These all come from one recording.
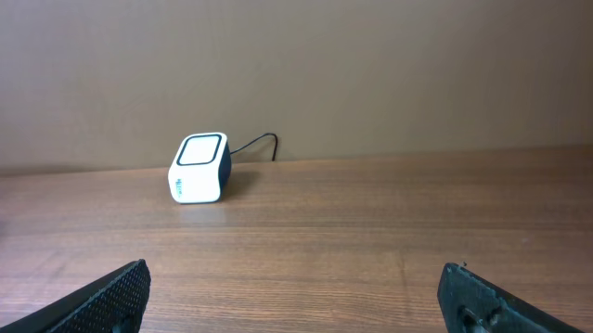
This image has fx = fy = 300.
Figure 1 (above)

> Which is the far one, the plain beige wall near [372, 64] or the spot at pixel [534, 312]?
the plain beige wall near [372, 64]
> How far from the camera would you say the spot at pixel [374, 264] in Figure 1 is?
34.4 cm
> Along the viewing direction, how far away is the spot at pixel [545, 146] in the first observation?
56.2 cm
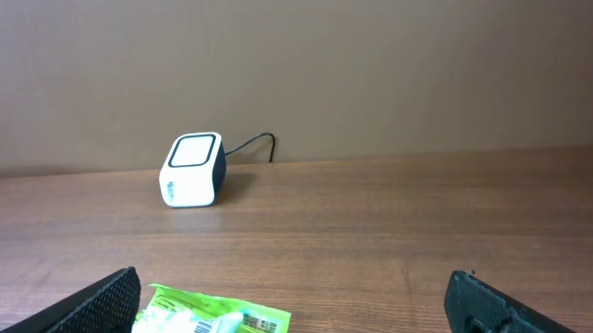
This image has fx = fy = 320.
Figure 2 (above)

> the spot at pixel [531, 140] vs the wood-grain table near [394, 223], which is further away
the spot at pixel [531, 140]
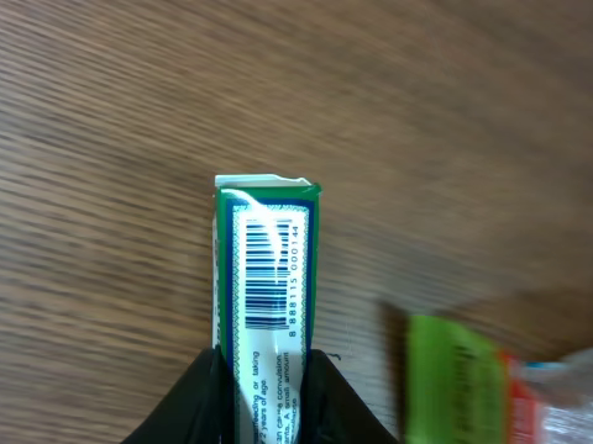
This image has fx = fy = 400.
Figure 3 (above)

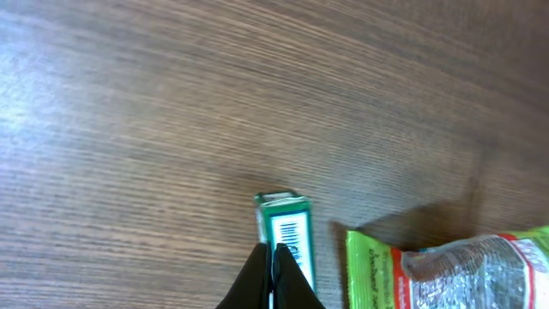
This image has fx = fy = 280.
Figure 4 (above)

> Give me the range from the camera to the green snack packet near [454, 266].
15.0 cm
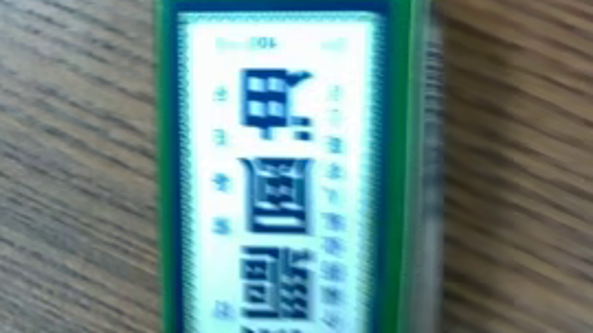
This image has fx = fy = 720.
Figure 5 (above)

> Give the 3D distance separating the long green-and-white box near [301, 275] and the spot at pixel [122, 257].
4.4 cm
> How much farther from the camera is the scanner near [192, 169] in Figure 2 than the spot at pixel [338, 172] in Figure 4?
31.9 cm
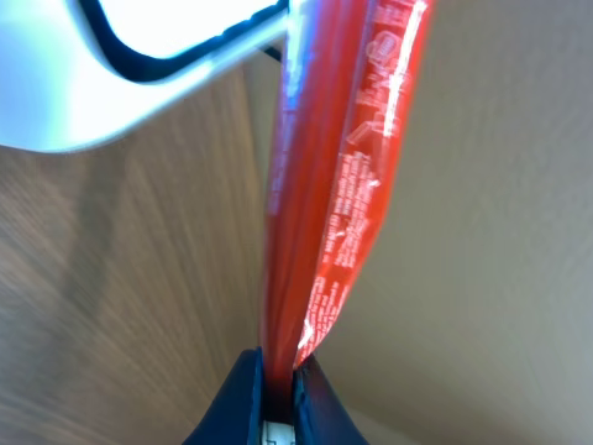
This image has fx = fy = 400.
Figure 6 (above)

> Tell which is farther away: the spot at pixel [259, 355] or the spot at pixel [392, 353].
the spot at pixel [392, 353]
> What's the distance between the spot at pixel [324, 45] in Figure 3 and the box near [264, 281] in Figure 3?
10.2 cm
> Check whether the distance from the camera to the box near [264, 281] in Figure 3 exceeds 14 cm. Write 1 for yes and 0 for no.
0
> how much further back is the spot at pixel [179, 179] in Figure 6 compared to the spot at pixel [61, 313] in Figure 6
5.1 cm
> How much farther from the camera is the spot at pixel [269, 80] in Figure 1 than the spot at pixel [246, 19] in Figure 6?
46.8 cm
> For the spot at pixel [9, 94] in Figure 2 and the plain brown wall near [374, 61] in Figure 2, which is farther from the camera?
the spot at pixel [9, 94] in Figure 2
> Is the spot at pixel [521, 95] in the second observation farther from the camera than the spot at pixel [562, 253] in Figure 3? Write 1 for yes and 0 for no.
1
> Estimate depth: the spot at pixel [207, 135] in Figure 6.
24.3 cm
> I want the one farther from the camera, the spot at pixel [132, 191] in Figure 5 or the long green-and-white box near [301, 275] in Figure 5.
the spot at pixel [132, 191] in Figure 5
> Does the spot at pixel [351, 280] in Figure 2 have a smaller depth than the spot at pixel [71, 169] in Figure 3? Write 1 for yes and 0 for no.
0
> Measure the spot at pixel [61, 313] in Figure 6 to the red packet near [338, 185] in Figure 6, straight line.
16.9 cm
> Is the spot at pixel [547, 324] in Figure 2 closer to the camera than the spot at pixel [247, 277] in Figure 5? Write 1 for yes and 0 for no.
1
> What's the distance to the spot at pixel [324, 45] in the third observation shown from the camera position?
14.4 cm
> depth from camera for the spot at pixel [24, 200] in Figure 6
14.5 cm
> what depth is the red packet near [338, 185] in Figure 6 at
7.2 cm
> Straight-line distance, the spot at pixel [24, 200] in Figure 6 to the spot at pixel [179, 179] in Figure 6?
9.6 cm
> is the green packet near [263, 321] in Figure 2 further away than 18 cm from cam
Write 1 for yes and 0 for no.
1
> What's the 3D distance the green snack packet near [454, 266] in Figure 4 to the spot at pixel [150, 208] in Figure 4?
16.9 cm
